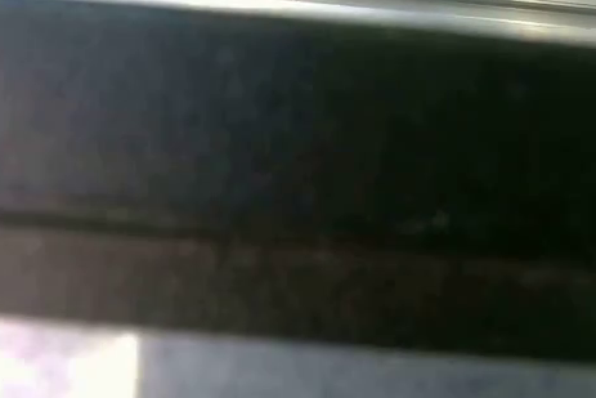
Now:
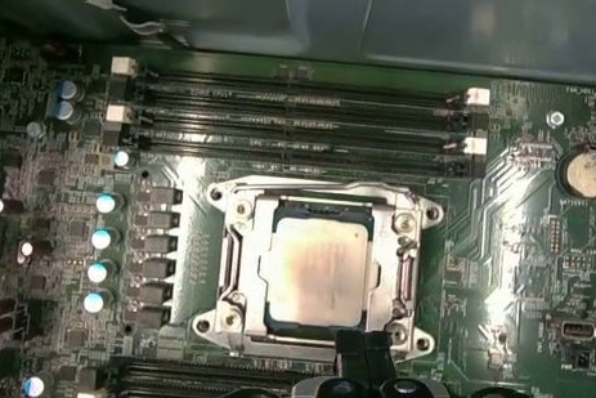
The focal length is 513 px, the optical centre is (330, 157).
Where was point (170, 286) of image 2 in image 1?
out of view
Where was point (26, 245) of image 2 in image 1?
out of view
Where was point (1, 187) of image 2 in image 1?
out of view
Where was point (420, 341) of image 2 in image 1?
out of view
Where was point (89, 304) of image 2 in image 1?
out of view
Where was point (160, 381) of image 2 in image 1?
out of view
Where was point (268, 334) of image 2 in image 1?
out of view
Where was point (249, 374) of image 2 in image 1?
out of view
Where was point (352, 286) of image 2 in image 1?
out of view
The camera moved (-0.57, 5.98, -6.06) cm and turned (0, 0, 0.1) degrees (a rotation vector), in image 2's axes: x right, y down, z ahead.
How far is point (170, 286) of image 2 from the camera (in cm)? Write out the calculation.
Same point in image 1: out of view, so can't triangulate
Depth ≈ 21.7 cm
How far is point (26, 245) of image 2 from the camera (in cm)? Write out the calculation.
Same point in image 1: out of view, so can't triangulate
Depth ≈ 20.7 cm
